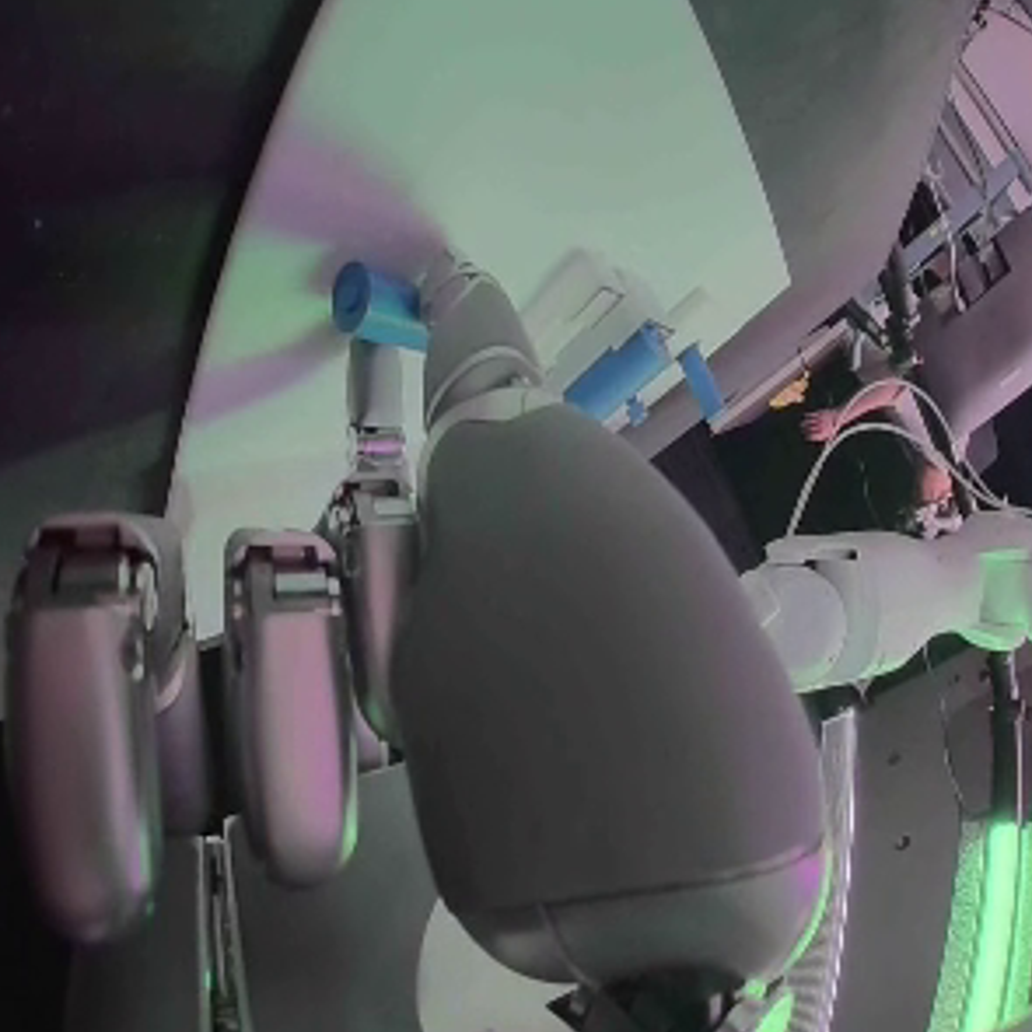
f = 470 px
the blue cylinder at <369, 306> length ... 21 millimetres
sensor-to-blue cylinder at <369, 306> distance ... 107 millimetres
